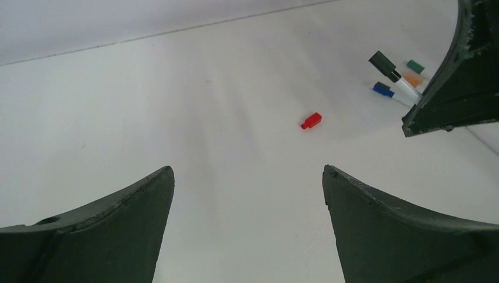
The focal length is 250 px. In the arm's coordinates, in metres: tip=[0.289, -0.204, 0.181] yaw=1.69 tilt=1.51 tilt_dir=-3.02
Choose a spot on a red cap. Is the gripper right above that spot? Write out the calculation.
Red cap: pixel (314, 119)
Going straight down, the gripper lands at: (252, 246)
Error right in the image ≈ 0.096 m
Error up in the image ≈ 0.180 m
Image right, in the arm's axes = (cos(yaw), sin(yaw)) = (cos(1.69), sin(1.69)) = (-0.119, 0.993)
Image up, in the arm's axes = (-sin(yaw), cos(yaw)) = (-0.993, -0.119)
Move = error right * image right + error up * image up = 0.096 * (-0.119, 0.993) + 0.180 * (-0.993, -0.119) = (-0.190, 0.074) m
Target = tip + move = (0.289, -0.204) + (-0.190, 0.074) = (0.099, -0.130) m
Distance to move = sqrt((-0.190)^2 + 0.074^2) = 0.204 m
Lined up (within 0.02 m)? 0.204 >= 0.02, so no
